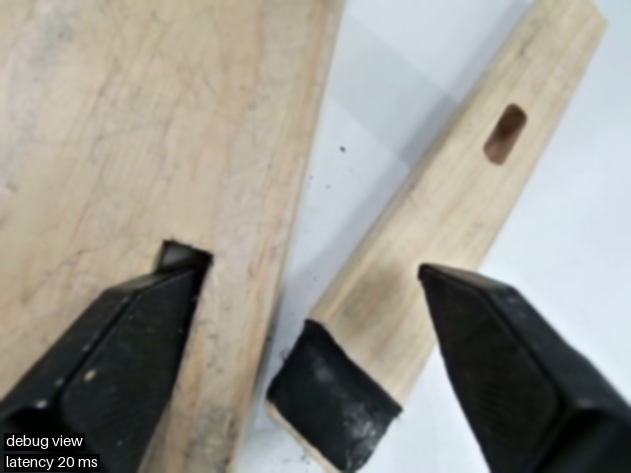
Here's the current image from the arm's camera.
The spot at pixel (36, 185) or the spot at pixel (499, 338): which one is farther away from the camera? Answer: the spot at pixel (36, 185)
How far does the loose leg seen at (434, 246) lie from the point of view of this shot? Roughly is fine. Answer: 4 inches
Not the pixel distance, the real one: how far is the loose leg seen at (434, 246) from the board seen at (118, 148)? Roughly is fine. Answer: 4 inches
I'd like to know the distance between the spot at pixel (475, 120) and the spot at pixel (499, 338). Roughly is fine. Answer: 4 inches
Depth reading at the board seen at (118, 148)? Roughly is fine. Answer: 4 inches
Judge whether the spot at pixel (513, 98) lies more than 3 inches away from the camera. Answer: yes
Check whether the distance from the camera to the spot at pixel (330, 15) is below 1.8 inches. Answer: no
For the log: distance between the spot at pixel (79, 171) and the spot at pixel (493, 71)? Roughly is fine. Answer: 6 inches
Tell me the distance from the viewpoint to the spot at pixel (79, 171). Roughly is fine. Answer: 4 inches
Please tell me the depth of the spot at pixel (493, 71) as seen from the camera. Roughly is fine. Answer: 5 inches
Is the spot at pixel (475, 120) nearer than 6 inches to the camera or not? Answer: yes
